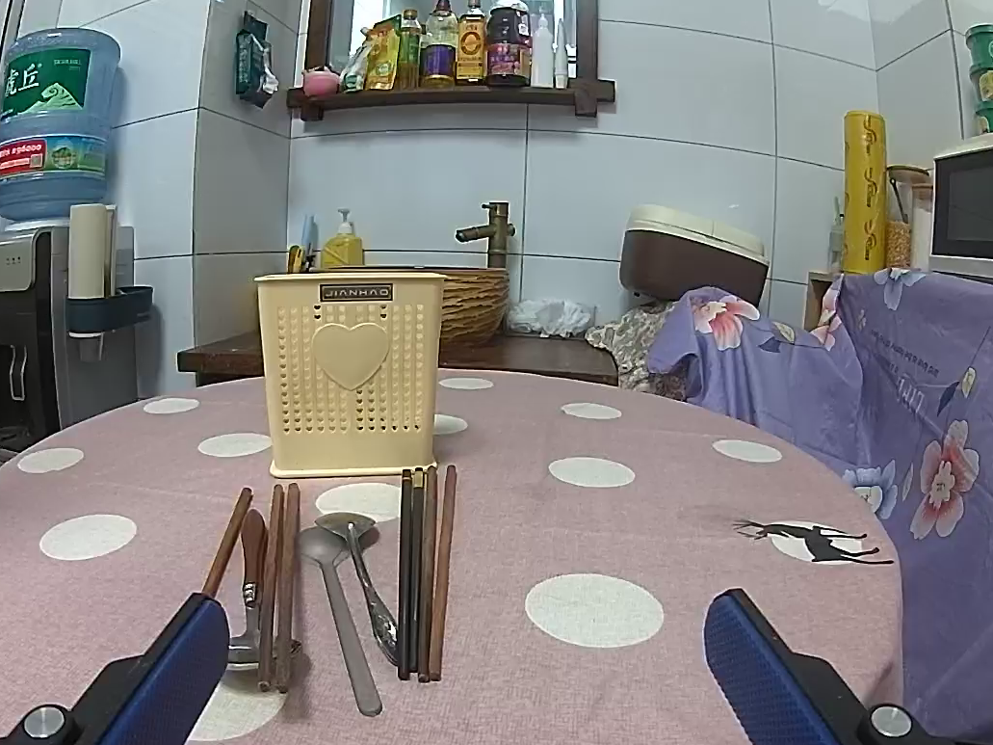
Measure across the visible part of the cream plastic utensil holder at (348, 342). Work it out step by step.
True size ≈ 13.0 cm
Edge pixels: (265, 375), (437, 369)
Size in the image = √((437 − 265)² + (375 − 369)²) = 172 px
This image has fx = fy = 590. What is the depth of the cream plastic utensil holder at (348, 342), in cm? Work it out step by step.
Depth = focal length × true size / size in the image = 590 × 13.0 / 172 = 44.6 cm
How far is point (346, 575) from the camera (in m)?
0.314
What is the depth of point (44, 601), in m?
0.253
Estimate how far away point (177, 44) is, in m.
0.910
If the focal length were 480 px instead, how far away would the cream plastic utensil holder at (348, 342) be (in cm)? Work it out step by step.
Depth = focal length × true size / size in the image = 480 × 13.0 / 172 = 36.3 cm
